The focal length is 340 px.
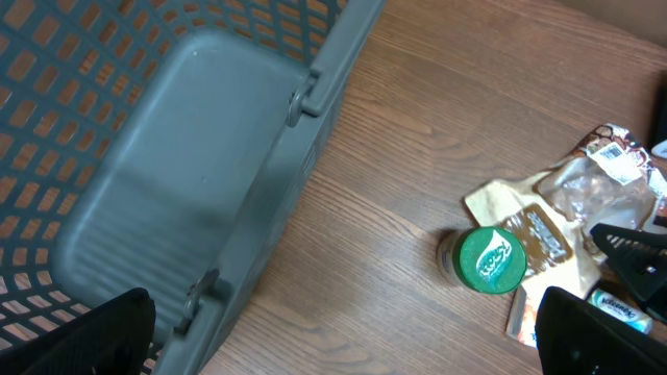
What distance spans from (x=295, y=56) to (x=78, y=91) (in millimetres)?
234

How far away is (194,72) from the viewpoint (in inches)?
17.65

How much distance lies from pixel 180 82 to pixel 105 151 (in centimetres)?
12.6

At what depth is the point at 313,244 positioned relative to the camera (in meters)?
0.416

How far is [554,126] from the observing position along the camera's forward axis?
436 mm

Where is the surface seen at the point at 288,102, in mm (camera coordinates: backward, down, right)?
(-438, -111, -61)

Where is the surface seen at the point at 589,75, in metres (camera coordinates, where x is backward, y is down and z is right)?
(-0.448, -0.151, 0.340)

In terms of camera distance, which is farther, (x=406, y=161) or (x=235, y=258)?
(x=406, y=161)

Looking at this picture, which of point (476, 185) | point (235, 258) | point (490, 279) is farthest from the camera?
point (476, 185)

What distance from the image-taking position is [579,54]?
0.454 m

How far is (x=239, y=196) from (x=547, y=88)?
0.426 meters

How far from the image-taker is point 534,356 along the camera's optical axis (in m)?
0.387

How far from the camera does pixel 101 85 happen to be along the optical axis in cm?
36.2

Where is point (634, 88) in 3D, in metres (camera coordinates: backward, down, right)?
(-0.443, -0.133, 0.395)

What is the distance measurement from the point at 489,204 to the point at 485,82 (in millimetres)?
165

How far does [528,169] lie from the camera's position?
1.400 feet

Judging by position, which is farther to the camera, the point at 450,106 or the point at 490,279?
the point at 450,106

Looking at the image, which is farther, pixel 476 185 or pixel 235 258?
pixel 476 185

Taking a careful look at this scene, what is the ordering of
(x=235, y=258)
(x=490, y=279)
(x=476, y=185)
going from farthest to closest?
(x=476, y=185) > (x=490, y=279) > (x=235, y=258)

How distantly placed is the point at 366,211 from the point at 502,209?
0.164 meters

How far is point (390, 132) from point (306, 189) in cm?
13.0

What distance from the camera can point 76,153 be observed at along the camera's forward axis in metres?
0.369

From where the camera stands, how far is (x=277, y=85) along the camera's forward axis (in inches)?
17.43
